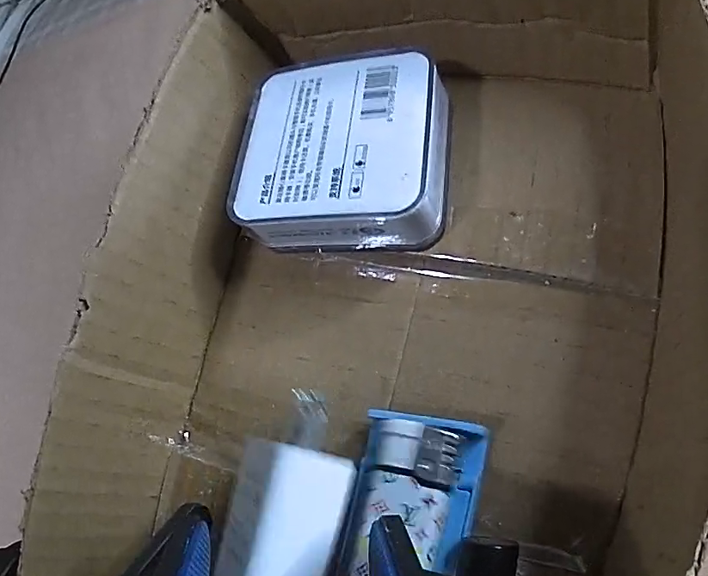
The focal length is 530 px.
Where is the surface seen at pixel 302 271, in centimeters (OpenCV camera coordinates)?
(-1.8, -0.6, 19.2)

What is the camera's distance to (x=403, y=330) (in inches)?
6.74

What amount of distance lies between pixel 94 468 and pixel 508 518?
134 millimetres

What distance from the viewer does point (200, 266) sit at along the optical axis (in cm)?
19.2

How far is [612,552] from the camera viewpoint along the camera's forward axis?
122mm

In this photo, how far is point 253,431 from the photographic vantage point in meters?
0.18

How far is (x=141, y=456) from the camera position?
17.3cm

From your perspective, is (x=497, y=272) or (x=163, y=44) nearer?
(x=497, y=272)

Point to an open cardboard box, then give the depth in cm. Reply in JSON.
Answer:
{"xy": [707, 279], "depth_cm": 10.2}

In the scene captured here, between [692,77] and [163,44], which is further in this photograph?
[163,44]

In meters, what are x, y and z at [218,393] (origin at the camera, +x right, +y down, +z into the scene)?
(-0.050, 0.039, 0.189)

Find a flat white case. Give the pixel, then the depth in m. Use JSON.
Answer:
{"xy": [341, 150], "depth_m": 0.168}

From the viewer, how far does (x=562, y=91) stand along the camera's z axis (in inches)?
6.88

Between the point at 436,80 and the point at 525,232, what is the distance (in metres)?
0.06

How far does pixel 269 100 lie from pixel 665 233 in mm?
142

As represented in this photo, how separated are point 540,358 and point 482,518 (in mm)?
50

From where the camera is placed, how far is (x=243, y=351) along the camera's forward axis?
19.1 centimetres

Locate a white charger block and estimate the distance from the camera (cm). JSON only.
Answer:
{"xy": [286, 537], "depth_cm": 12.8}

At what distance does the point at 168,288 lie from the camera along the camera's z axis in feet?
0.59

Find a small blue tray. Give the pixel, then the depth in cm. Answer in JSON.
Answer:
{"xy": [466, 464], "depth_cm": 14.0}
